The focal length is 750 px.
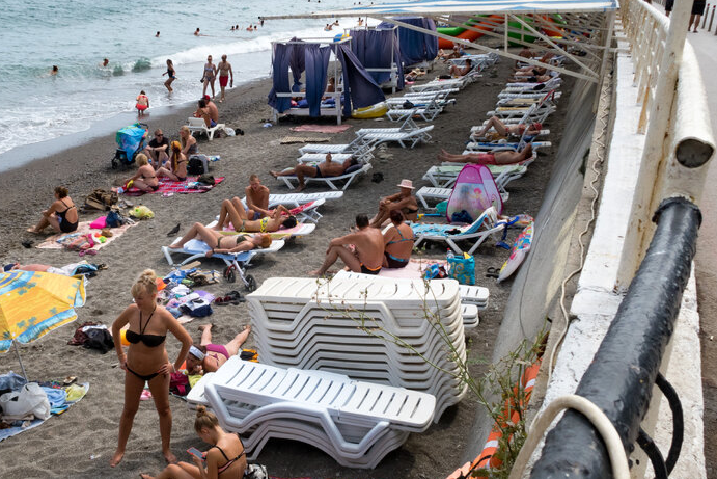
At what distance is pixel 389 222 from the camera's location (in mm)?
8605

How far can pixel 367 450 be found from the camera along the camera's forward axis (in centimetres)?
500

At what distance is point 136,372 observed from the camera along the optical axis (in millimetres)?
5149

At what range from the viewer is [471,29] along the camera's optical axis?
1226cm

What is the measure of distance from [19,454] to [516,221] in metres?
6.18

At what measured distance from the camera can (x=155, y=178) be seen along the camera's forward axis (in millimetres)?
13254

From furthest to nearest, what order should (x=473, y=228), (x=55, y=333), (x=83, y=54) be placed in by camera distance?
(x=83, y=54)
(x=473, y=228)
(x=55, y=333)

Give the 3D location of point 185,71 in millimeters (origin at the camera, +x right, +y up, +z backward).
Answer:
(-7310, 7084, -31223)

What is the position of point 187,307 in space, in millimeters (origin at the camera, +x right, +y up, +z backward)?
(-1809, -712, -7773)

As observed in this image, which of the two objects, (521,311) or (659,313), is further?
(521,311)

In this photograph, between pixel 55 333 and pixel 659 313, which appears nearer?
pixel 659 313

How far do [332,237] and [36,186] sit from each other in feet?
24.1

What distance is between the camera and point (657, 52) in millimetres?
5677

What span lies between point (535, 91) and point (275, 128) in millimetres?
5911

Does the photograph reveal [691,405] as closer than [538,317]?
Yes

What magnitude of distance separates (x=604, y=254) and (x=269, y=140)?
1405cm

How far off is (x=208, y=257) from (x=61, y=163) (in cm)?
830

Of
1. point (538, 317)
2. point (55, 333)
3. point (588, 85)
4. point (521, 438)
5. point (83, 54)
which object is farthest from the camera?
point (83, 54)

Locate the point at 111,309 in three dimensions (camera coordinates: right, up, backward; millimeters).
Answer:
(-2723, -766, -8020)

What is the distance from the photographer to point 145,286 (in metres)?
5.01

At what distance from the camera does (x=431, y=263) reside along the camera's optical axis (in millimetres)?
8191

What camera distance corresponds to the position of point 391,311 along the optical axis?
5508 millimetres

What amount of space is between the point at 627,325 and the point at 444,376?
4.72m
